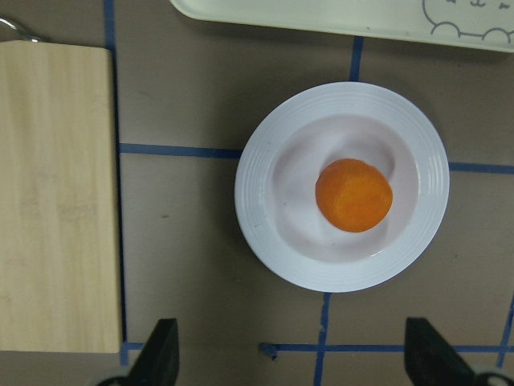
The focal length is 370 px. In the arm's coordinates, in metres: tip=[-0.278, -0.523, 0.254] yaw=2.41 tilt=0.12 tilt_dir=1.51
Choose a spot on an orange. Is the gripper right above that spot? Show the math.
Orange: pixel (354, 193)
Going straight down, the gripper lands at: (256, 206)
Gap right in the picture ≈ 0.088 m
Gap up in the picture ≈ 0.019 m
Picture right, in the arm's axes = (cos(yaw), sin(yaw)) = (cos(2.41), sin(2.41)) = (-0.744, 0.668)
Picture up, in the arm's axes = (-sin(yaw), cos(yaw)) = (-0.668, -0.744)
Move = gap right × picture right + gap up × picture up = 0.088 × (-0.744, 0.668) + 0.019 × (-0.668, -0.744) = (-0.078, 0.045) m
Target = tip + move = (-0.278, -0.523) + (-0.078, 0.045) = (-0.356, -0.478) m
Length of the move = √((-0.078)² + 0.045²) = 0.090 m
Lined up (within 0.02 m)? 0.090 ≥ 0.02, so no
